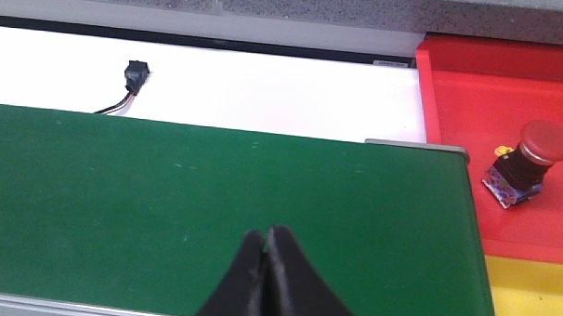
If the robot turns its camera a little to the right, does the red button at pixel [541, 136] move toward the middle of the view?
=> Yes.
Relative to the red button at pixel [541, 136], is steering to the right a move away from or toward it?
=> Toward.
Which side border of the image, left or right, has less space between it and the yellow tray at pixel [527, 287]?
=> Right.
